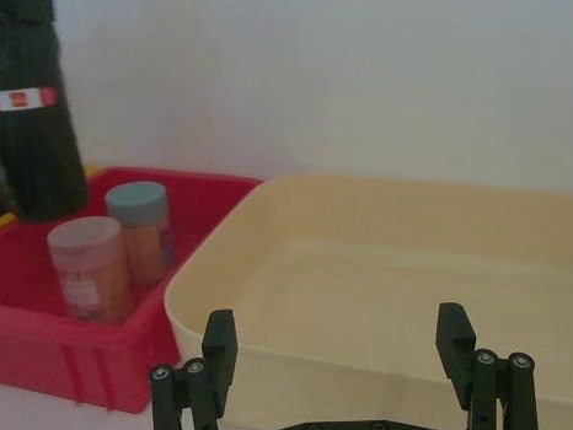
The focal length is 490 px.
The z-distance from the camera to point (1, 138) is 24.7 centimeters.
From the viewpoint of this photo, point (31, 59) is 24.0 centimeters away.
The vector from point (229, 3) to point (517, 26) has a length of 24.8 centimeters.
Of point (7, 157) and point (229, 3), the camera is closer to point (7, 157).
The z-distance from the camera to point (114, 345) is 27.8 centimeters.
Between point (517, 26) and point (262, 229), the one lying at greater depth is point (262, 229).
